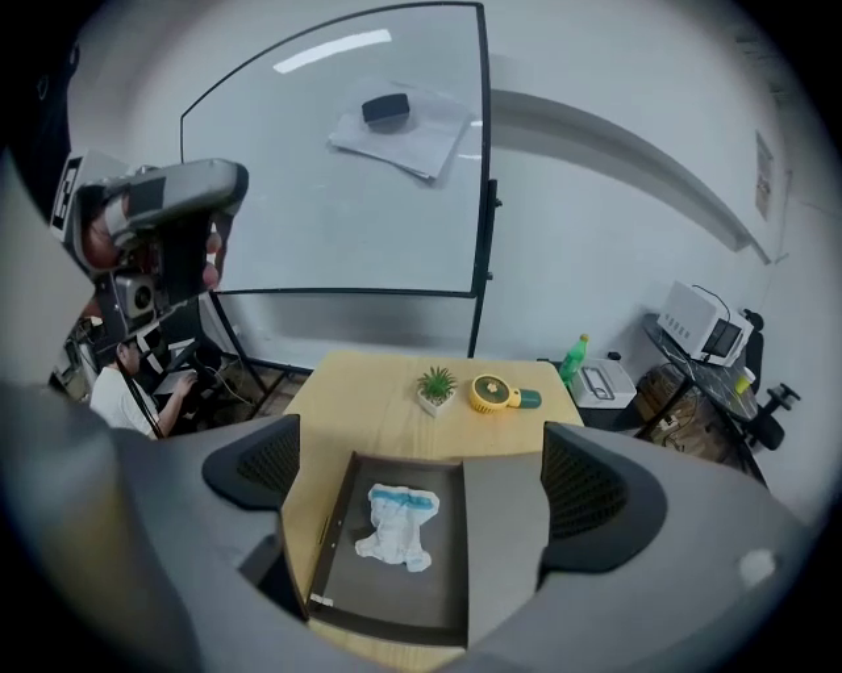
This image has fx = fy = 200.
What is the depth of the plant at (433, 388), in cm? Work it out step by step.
Physical size ≈ 6.2 cm
Endpoints: (424, 396), (450, 374)
Size in pixels = sqrt((450 - 424)^2 + (396 - 374)^2) = 34 px
Depth = focal length * physical size / size in pixels = 200 * 6.2 / 34 = 36.5 cm
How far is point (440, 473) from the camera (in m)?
0.264
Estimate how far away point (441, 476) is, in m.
0.260
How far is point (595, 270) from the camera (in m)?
0.742
